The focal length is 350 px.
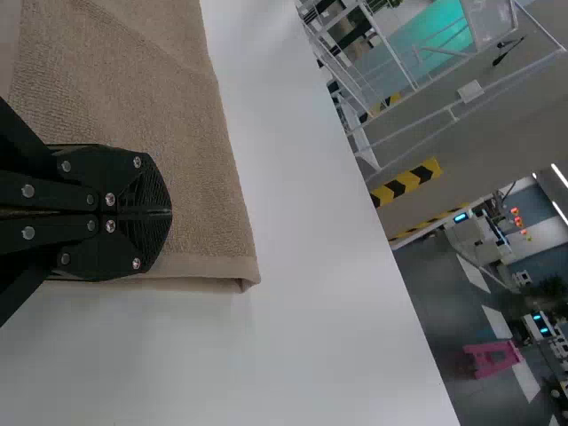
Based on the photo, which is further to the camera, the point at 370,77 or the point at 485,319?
the point at 485,319

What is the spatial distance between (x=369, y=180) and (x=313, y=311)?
2229 millimetres

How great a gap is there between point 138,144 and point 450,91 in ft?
7.984

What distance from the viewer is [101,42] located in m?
0.239

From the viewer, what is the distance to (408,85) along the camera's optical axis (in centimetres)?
251.8

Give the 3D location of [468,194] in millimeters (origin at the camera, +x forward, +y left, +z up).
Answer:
(2596, -1344, 121)

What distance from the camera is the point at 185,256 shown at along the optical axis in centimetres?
20.9

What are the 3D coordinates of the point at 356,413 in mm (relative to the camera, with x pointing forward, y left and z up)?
(278, -55, -162)

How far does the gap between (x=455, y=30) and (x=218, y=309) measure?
102.92 inches

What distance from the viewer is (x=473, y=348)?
3.698 meters

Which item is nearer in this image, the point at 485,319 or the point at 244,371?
the point at 244,371

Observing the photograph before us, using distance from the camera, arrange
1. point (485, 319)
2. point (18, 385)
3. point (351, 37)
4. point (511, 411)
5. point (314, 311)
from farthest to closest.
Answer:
point (485, 319), point (511, 411), point (351, 37), point (314, 311), point (18, 385)

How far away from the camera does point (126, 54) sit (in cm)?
25.1

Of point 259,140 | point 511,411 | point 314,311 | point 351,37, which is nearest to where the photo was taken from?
point 314,311

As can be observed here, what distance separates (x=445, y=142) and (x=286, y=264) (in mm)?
2179

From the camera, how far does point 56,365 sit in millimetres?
140

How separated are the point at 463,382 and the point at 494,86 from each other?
2.616 m

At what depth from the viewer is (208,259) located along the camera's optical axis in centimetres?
22.2

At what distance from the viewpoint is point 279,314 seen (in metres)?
0.264

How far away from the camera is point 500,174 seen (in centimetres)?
243.0

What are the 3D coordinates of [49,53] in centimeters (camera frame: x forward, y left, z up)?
(20.3, 14.0, 9.2)

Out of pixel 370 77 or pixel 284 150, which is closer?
pixel 284 150

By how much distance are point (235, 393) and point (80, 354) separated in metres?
0.090
